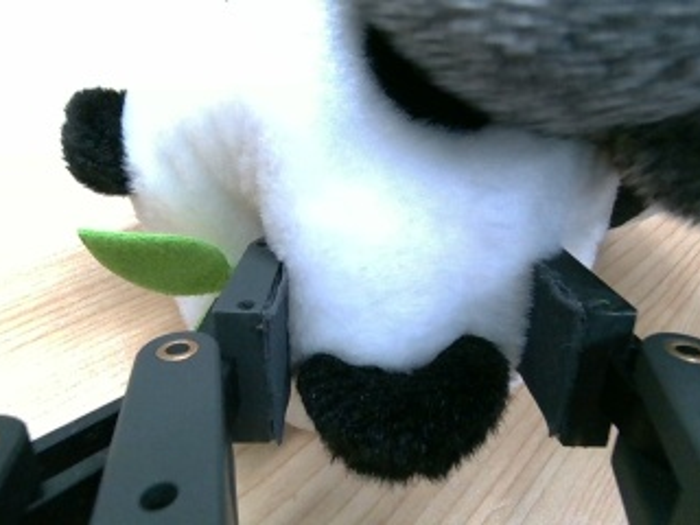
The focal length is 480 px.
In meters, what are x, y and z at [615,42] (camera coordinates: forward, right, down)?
(0.066, 0.037, -0.031)

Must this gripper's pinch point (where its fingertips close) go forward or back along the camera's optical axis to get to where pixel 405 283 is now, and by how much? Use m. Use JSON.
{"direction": "back", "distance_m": 0.034}

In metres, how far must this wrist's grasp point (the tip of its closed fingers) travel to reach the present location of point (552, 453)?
0.09

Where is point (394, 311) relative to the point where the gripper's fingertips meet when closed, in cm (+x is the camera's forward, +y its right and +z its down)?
(-3.3, -0.3, 0.6)

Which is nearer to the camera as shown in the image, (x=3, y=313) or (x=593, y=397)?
(x=593, y=397)

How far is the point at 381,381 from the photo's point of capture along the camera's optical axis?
0.08 meters

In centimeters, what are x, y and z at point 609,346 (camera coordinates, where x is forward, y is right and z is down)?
(6.7, 3.7, 1.2)

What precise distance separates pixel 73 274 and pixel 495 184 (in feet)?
0.43

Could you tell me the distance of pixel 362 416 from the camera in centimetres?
7.4

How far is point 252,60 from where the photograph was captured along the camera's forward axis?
0.281ft

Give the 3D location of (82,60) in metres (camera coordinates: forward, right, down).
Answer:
(0.213, -0.121, -0.091)

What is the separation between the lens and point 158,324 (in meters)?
0.15

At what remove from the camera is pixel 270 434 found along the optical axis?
0.08 metres

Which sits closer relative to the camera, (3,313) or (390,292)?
(390,292)

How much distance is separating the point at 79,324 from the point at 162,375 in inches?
3.77

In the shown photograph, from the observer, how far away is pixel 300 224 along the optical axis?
0.08m

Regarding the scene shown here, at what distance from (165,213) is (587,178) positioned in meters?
0.09

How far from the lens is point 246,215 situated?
94 mm

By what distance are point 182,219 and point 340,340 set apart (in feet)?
0.15

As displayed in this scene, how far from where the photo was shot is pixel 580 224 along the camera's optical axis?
86mm

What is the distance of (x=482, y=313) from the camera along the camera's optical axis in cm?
8.2

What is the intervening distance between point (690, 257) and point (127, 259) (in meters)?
0.25

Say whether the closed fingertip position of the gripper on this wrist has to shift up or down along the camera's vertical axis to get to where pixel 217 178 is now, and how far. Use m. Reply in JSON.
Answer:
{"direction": "up", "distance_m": 0.018}

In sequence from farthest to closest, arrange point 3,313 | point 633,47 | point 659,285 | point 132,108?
point 659,285 > point 3,313 > point 132,108 > point 633,47

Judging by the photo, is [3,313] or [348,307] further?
[3,313]

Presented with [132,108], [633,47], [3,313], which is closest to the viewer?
[633,47]
